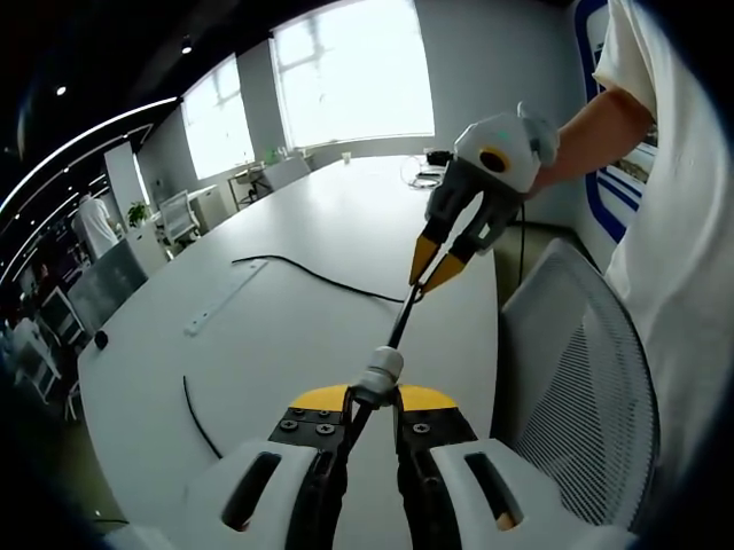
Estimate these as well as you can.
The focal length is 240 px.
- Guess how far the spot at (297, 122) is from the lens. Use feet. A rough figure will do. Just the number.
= 8
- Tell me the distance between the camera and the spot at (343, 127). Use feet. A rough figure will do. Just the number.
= 7
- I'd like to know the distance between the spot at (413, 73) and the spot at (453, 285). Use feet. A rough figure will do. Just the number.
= 8
